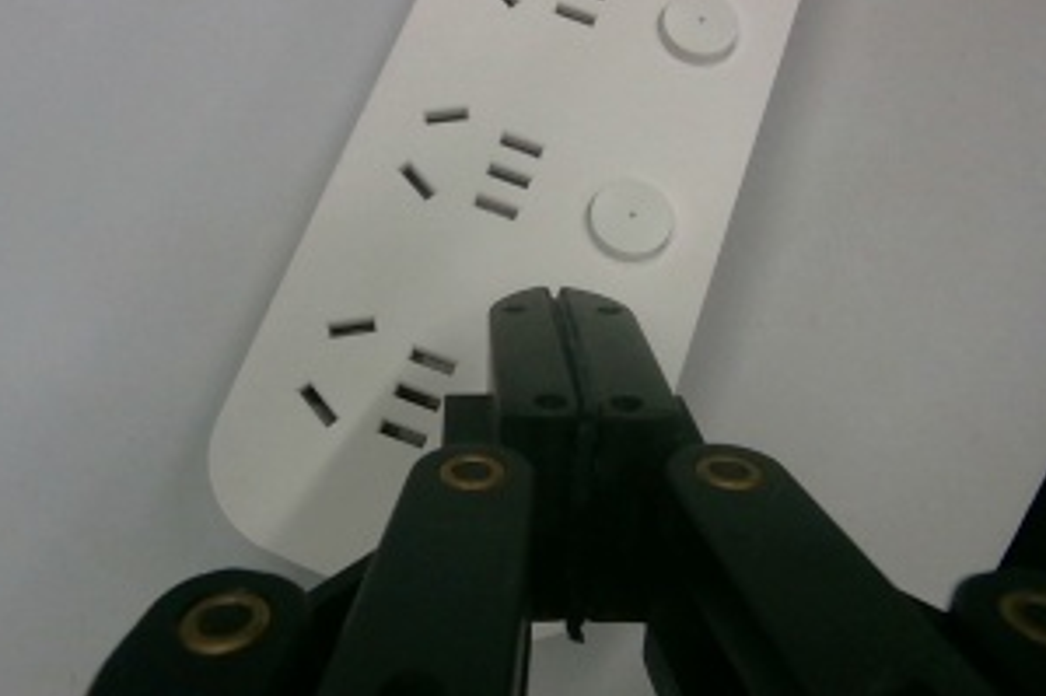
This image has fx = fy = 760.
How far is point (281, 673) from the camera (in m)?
0.057
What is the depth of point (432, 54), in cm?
13.9
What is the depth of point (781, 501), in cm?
7.2
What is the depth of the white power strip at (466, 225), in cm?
13.2
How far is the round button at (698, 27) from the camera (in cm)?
14.4
